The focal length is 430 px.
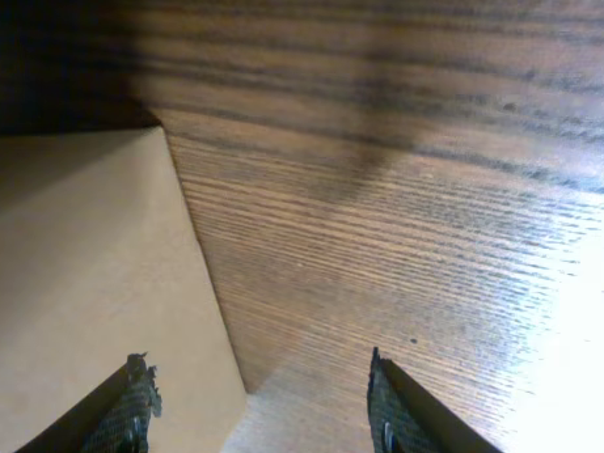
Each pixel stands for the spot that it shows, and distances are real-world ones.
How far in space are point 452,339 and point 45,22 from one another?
16.2cm

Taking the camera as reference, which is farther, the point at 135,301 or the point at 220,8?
the point at 135,301

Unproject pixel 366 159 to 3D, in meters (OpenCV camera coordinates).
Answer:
(0.016, -0.018, 0.113)

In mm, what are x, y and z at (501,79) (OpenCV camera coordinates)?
(41, -31, 92)

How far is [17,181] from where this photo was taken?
0.098m

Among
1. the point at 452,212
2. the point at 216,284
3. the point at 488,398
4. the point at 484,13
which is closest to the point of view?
the point at 484,13

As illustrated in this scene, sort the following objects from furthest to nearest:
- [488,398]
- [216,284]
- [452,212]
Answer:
[216,284], [488,398], [452,212]

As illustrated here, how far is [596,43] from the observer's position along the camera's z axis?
83 millimetres

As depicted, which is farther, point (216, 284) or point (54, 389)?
point (216, 284)

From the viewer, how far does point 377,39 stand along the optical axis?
0.316 feet

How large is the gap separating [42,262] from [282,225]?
6.9 cm

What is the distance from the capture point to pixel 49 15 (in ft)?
0.414

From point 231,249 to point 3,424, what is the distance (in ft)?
0.269

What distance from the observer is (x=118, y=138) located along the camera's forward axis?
0.126 m

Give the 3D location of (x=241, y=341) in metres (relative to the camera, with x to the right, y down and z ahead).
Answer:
(-0.026, 0.048, 0.177)

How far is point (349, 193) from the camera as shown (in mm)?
120

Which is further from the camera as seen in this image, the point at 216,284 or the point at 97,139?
the point at 216,284

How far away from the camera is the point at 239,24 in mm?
106

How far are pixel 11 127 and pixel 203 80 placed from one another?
10.2cm

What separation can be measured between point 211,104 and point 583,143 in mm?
91

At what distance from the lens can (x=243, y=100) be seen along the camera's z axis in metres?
0.117

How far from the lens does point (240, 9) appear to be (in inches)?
4.09

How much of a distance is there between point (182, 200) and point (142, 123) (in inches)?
1.13
